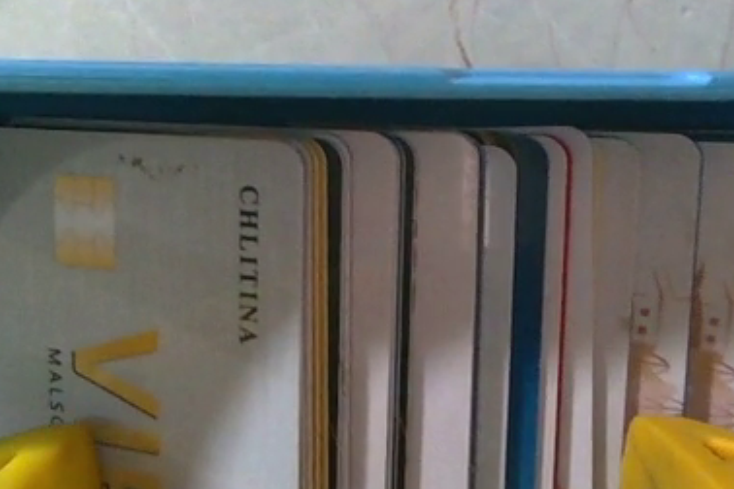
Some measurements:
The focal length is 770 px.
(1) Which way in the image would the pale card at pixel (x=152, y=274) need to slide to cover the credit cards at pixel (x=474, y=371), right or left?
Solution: right
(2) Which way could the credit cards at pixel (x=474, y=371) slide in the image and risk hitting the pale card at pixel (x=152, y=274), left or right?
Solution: left
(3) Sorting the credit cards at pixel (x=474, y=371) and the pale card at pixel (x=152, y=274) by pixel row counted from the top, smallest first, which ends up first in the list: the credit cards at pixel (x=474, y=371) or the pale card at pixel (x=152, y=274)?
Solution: the pale card
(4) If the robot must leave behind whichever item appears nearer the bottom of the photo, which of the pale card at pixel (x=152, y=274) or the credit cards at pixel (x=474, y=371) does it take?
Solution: the pale card
